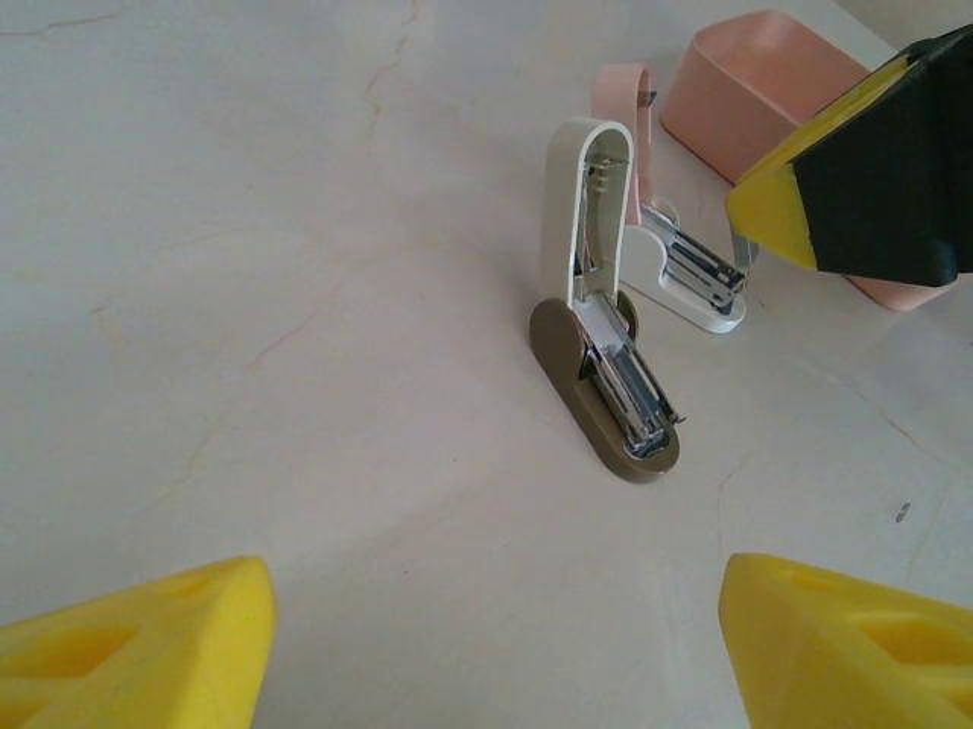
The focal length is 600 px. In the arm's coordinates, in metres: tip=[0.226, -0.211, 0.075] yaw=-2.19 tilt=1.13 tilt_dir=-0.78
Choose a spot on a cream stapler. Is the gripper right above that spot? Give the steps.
Cream stapler: pixel (605, 342)
Going straight down, the gripper lands at: (411, 663)
Error right in the picture ≈ 0.050 m
Error up in the picture ≈ 0.093 m
Picture right, in the arm's axes = (cos(yaw), sin(yaw)) = (cos(-2.19), sin(-2.19)) = (-0.580, -0.814)
Picture up, in the arm's axes = (-sin(yaw), cos(yaw)) = (0.814, -0.580)
Move = error right × picture right + error up × picture up = 0.050 × (-0.580, -0.814) + 0.093 × (0.814, -0.580) = (0.047, -0.095) m
New position = tip + move = (0.226, -0.211) + (0.047, -0.095) = (0.273, -0.306) m
Length of the move = √(0.047² + (-0.095)²) = 0.106 m
Lined up (within 0.02 m)? 0.106 ≥ 0.02, so no
